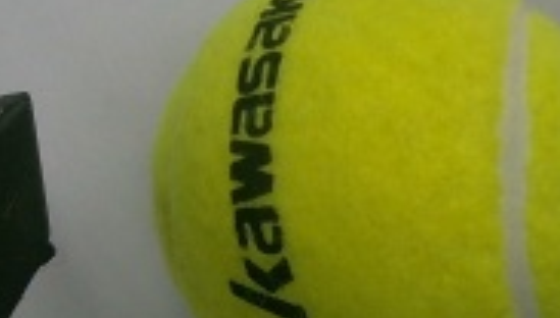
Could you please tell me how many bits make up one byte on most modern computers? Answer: Eight bits
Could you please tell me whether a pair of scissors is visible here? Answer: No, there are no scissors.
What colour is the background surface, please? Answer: The background is a light grey.
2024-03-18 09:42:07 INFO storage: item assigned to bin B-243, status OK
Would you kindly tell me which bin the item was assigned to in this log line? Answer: Bin B-243
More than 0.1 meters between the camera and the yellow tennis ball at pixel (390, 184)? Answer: no
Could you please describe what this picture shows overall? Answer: A fuzzy yellow-green tennis ball with black lettering and a pale seam fills much of the view against a plain, light greyish background. At the left edge there is a dark, angular shape, which is probably part of the gripper.
